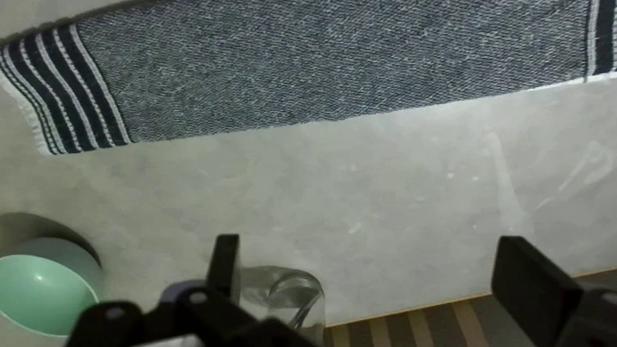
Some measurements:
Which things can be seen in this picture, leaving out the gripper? There is a dark woven cloth with striped ends, a mint-green bowl or cup, and a clear or shiny container, all on a pale surface.
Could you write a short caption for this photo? A robot gripper's view of a tabletop with a folded woven cloth and a pale green vessel.
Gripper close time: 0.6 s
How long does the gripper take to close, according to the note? The gripper takes 0.6 s to close.
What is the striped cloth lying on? The striped cloth is lying on a pale grey surface.
Give the depth of the grey towel seen at (346,56) relative to the camera. Use centimeters. Leave out the unit. 46.7
